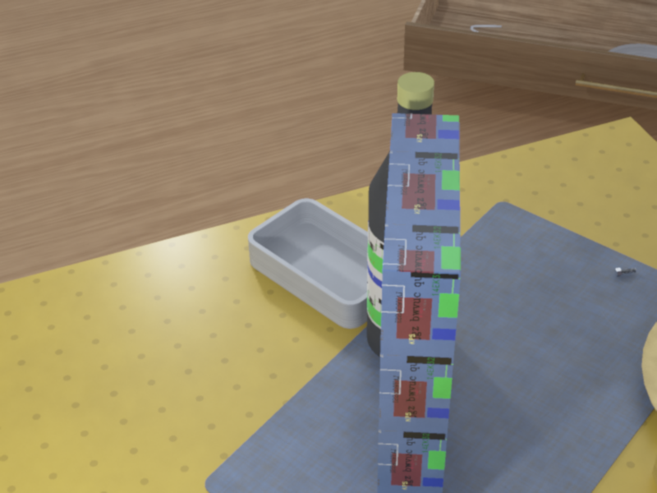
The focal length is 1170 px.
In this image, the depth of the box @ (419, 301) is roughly 81.7 cm.
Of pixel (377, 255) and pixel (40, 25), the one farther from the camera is pixel (40, 25).
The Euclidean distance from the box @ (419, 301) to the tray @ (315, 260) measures 43.7 cm.
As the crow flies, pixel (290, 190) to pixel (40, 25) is 89.1 cm.
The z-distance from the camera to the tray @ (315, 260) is 124.6 cm.
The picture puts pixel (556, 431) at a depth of 107.2 cm.
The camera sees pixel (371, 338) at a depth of 114.2 cm.
